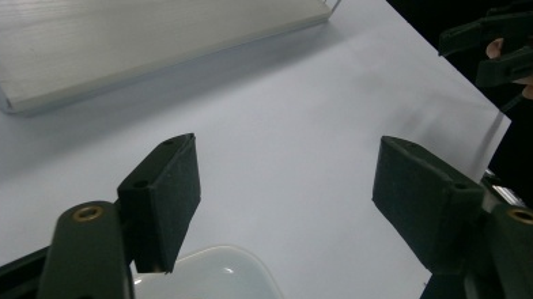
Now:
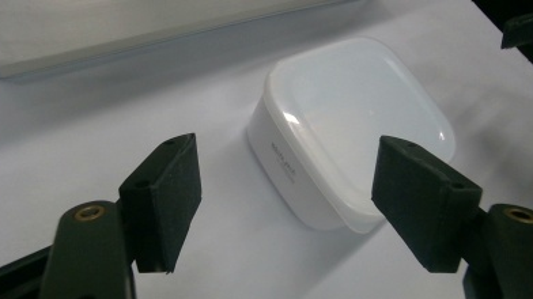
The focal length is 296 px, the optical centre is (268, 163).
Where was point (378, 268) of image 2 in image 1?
[357, 250]
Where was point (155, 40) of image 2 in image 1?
[146, 71]
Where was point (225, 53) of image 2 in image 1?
[206, 79]
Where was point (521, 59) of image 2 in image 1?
[452, 68]
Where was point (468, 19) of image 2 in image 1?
[406, 38]
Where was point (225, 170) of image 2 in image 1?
[219, 179]
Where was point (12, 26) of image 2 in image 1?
[21, 67]
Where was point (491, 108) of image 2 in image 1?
[433, 110]
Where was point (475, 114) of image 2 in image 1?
[421, 117]
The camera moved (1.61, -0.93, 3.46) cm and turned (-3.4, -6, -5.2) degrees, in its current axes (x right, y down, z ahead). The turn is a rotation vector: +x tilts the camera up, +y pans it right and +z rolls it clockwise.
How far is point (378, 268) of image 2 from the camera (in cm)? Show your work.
Match in image 1: (357, 250)
Lens distortion: small
Corrected for the turn = (357, 250) rotated by (3.4, 6, 5.2) degrees = (382, 243)
Parallax in y = 243 - 268 = -25 px
Pixels from centre = 243 - 163 = 80 px
Depth = (focal length * move down - pixels from centre * move ahead) / parallax = (296 * (-0.93) - 80 * 3.46) / (-25) = (-275.28 - 276.8) / (-25) = -552.08 / (-25) = 22.1 cm
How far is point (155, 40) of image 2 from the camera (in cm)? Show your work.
Match in image 1: (146, 71)
Lens distortion: small
Corrected for the turn = (146, 71) rotated by (3.4, 6, 5.2) degrees = (188, 46)
Parallax in x = 188 - 155 = 33 px
Pixels from centre = 188 - 268 = -80 px
Depth = (focal length * move right - pixels from centre * move ahead) / parallax = (296 * 1.61 - (-80) * 3.46) / 33 = (476.56 - (-276.8)) / 33 = 753.36 / 33 = 22.8 cm
